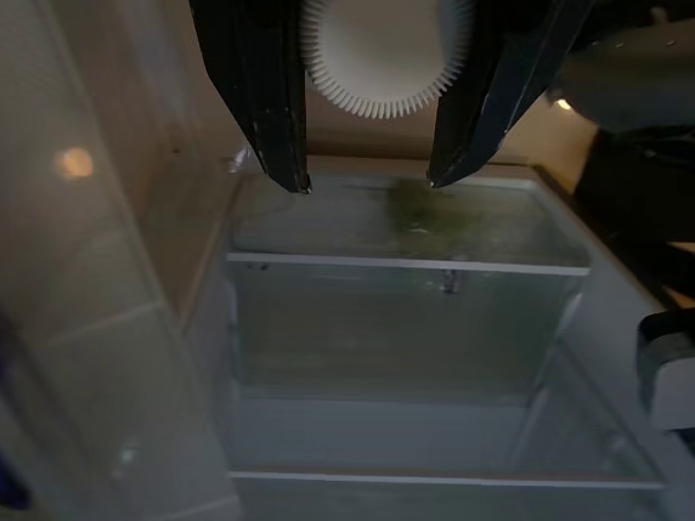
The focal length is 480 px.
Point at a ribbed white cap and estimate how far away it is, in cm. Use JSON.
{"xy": [386, 28], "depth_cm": 7.5}
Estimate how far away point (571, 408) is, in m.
0.598
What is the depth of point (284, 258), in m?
0.540
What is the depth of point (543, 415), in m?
0.656
